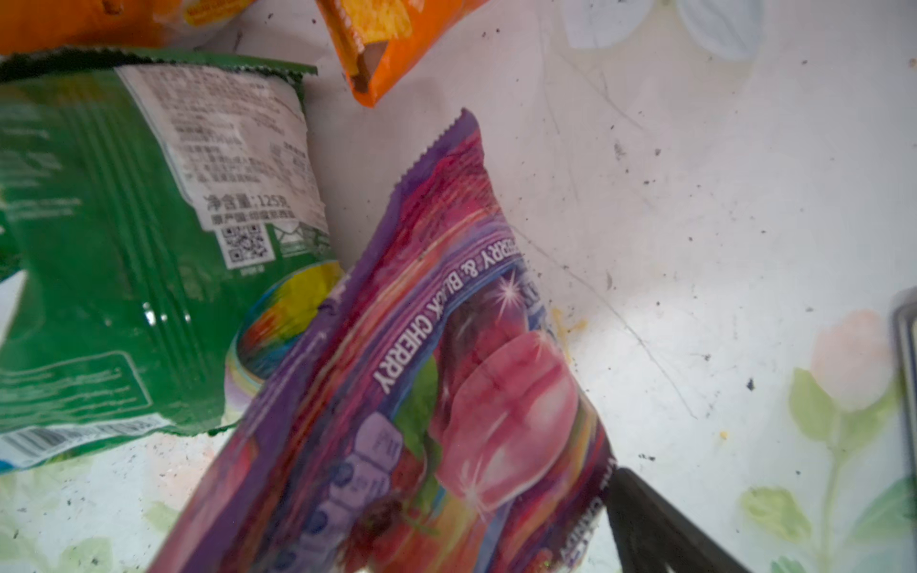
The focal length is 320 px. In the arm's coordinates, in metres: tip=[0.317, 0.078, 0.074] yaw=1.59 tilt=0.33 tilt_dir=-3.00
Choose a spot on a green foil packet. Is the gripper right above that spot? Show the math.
Green foil packet: at (123, 248)
Spot straight below the gripper: (451, 392)
Offset right in the image ≈ -0.072 m
Offset up in the image ≈ 0.065 m
Image right, in the arm's axes = (cos(yaw), sin(yaw)) = (cos(1.59), sin(1.59)) = (-0.019, 1.000)
Image up, in the arm's axes = (-sin(yaw), cos(yaw)) = (-1.000, -0.019)
Move = offset right × image right + offset up × image up = -0.072 × (-0.019, 1.000) + 0.065 × (-1.000, -0.019) = (-0.064, -0.073) m
Goal = tip + move = (0.317, 0.078) + (-0.064, -0.073) = (0.253, 0.005) m
Length of the move = √((-0.064)² + (-0.073)²) = 0.097 m
Lined up (within 0.02 m)? 0.097 ≥ 0.02, so no
